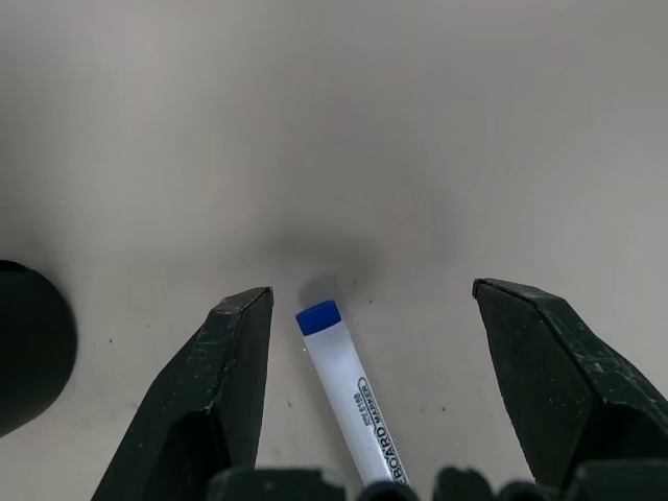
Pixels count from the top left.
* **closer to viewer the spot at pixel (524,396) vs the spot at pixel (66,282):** The spot at pixel (524,396).
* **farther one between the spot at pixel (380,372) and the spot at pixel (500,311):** The spot at pixel (380,372).
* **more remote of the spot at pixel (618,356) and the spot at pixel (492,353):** The spot at pixel (492,353).
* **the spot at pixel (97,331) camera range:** 5.7 inches.
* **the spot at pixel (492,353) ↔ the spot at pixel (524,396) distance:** 0.7 inches.
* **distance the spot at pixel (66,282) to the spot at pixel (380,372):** 4.6 inches.
